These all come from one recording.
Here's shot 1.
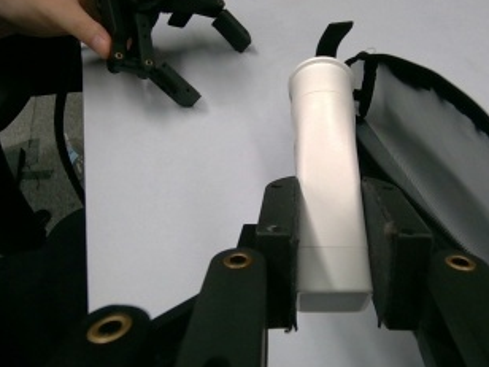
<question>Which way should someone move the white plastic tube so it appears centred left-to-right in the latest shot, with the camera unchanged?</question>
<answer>left</answer>
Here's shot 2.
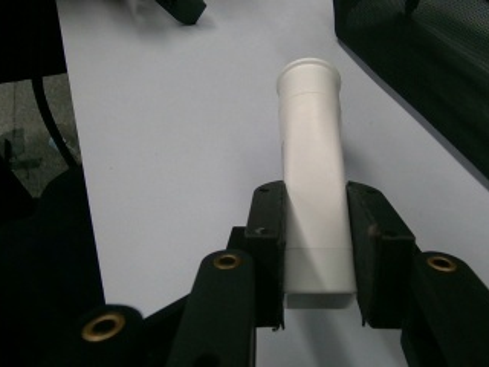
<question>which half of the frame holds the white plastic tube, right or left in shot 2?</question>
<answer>right</answer>
